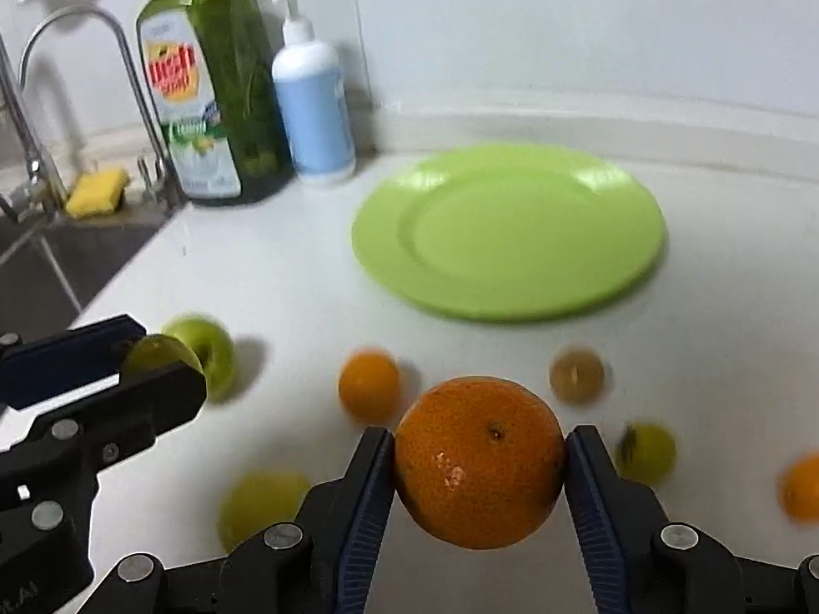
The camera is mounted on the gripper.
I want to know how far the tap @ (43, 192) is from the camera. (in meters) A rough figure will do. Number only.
0.51
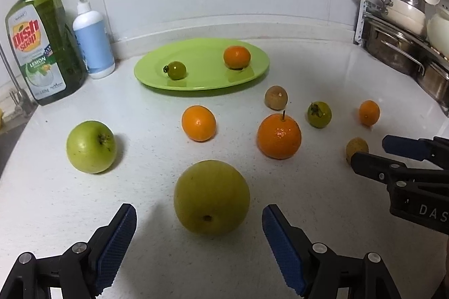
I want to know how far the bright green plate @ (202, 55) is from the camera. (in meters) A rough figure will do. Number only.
0.36
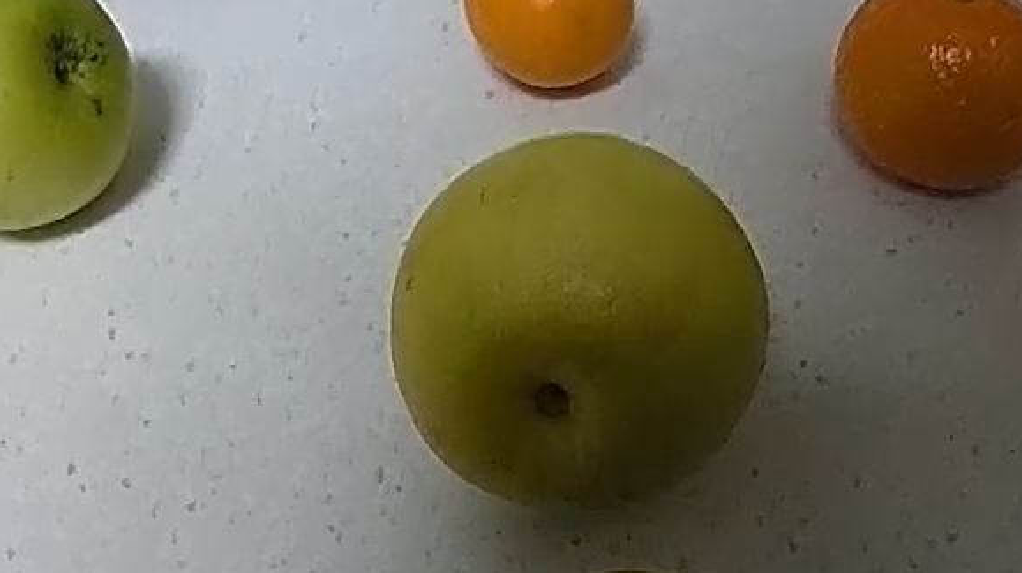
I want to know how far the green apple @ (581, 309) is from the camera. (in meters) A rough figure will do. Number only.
0.12
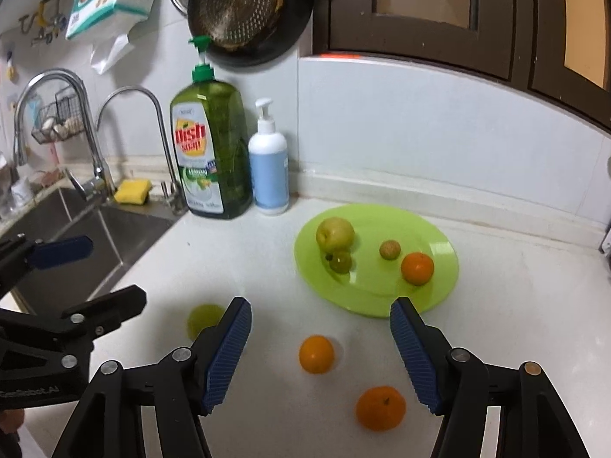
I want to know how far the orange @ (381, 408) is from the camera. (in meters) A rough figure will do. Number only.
0.17
